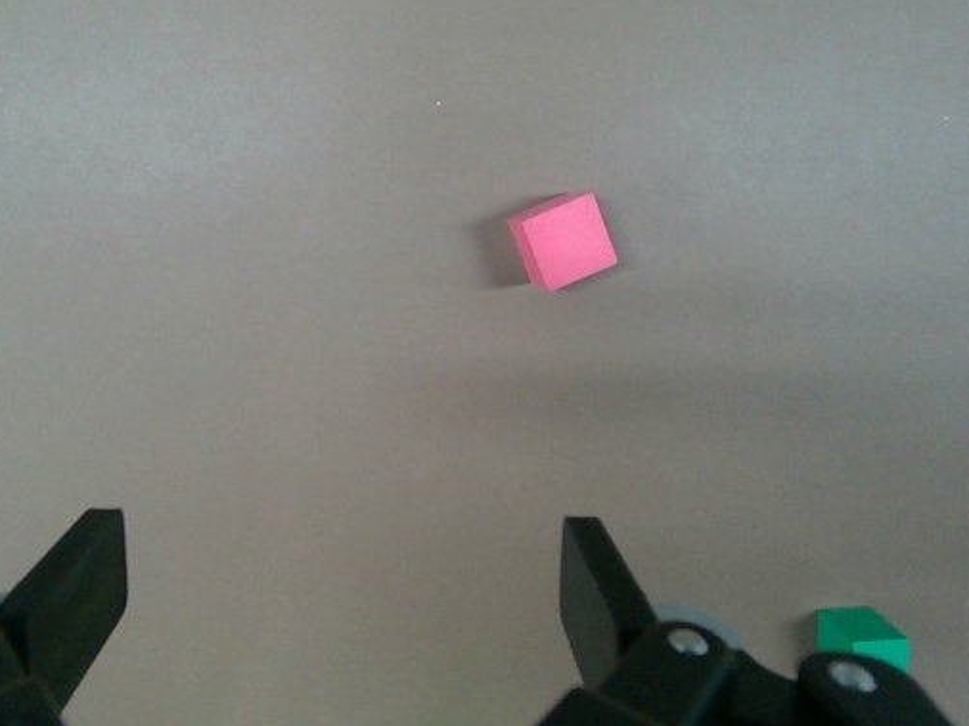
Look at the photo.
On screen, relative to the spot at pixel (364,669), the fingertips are higher.
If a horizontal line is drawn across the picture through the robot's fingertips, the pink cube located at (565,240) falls above it.
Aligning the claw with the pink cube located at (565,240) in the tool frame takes 14.4 cm to the right and 5.4 cm up.
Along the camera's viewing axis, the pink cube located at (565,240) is 57.2 cm out.
